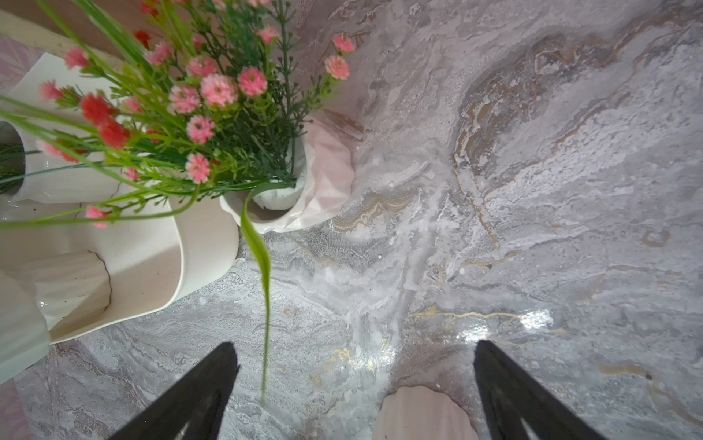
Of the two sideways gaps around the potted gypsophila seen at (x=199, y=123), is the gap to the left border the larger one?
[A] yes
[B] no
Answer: B
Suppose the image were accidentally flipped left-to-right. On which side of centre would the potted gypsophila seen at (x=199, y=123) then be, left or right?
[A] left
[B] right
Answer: B
